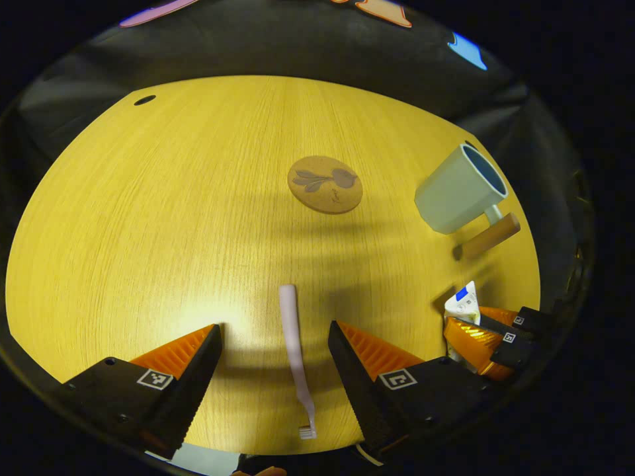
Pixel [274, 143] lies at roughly 23.4 cm from the camera.
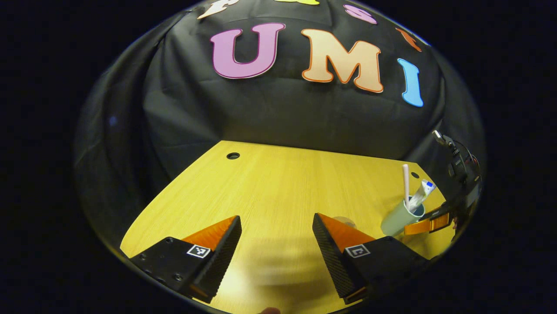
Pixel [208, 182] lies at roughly 39.6 cm from the camera.
